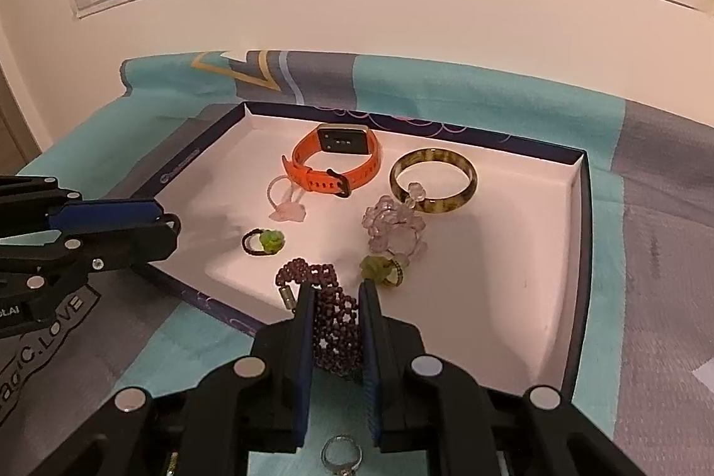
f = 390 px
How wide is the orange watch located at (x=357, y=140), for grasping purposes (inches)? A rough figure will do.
3 inches

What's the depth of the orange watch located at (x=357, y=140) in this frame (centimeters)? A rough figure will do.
30 centimeters

